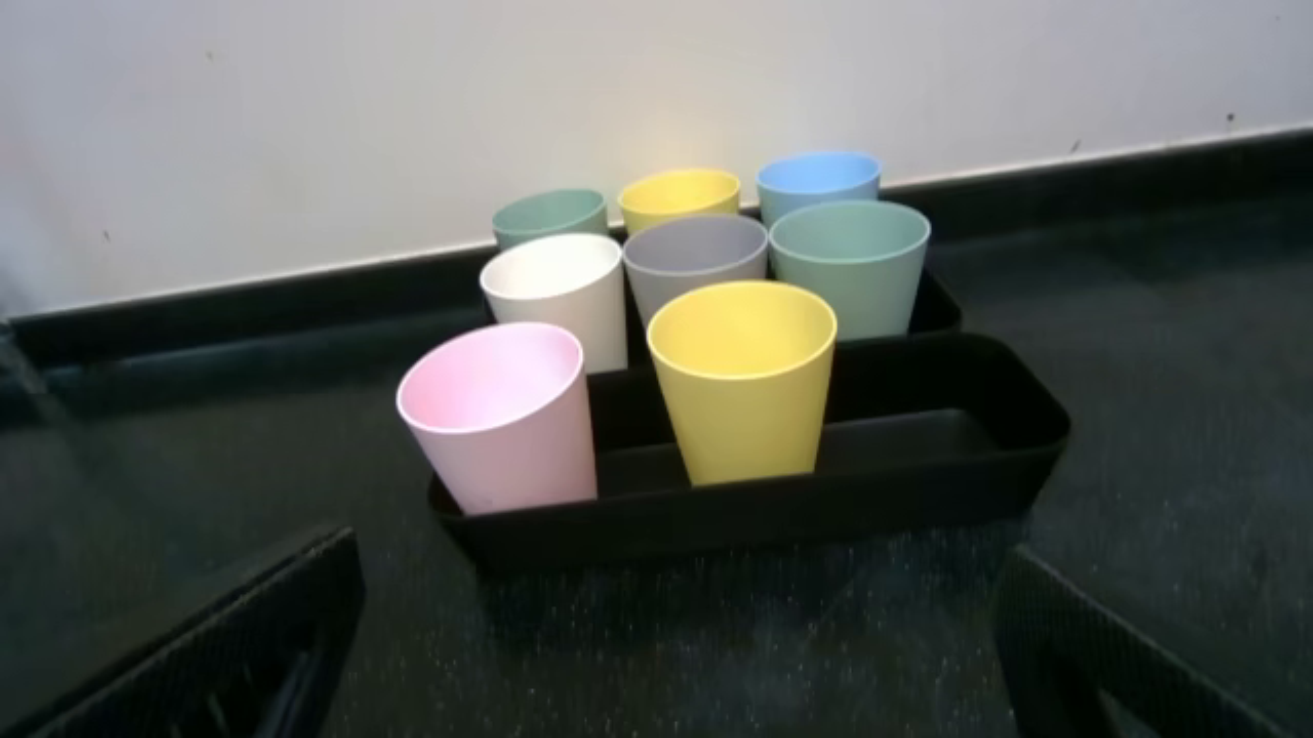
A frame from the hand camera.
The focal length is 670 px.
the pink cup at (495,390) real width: 7.2 cm
